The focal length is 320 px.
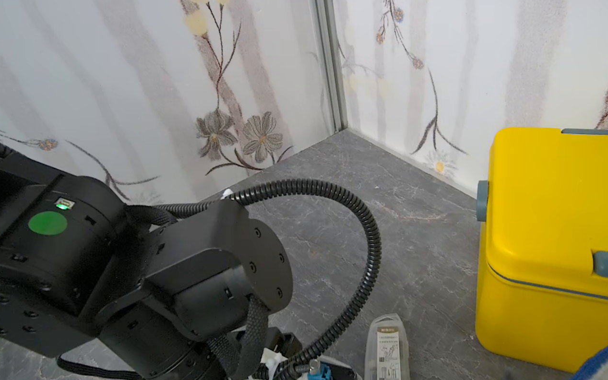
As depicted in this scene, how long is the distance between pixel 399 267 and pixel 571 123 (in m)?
0.28

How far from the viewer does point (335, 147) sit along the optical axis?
76.1cm

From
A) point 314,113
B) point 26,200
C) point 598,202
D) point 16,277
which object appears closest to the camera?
point 16,277

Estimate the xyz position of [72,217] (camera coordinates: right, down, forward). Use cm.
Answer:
(-12.4, 1.5, 18.5)

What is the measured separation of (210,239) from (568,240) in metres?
0.29

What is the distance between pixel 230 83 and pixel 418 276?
0.52 meters

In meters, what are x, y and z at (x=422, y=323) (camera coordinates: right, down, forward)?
(0.151, 0.157, 0.389)

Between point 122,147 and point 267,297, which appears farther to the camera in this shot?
point 122,147

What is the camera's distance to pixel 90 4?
55.5cm

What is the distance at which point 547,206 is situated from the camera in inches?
11.40

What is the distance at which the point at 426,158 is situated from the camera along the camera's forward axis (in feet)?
2.12

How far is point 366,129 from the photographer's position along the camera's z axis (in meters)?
0.79

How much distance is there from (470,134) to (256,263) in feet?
1.58

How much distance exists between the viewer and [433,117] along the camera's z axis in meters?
0.59

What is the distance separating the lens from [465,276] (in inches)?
16.77

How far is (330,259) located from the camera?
19.97 inches

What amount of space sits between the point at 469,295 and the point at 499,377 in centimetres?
10.1

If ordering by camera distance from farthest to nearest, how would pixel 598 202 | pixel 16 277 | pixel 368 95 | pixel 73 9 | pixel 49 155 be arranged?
pixel 368 95 > pixel 49 155 > pixel 73 9 > pixel 598 202 > pixel 16 277

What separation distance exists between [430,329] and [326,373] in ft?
0.75

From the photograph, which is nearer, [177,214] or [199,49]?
[177,214]

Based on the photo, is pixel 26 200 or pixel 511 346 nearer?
pixel 26 200

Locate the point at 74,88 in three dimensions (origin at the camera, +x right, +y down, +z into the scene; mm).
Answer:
(-378, -155, 585)

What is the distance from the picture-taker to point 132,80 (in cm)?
62.0
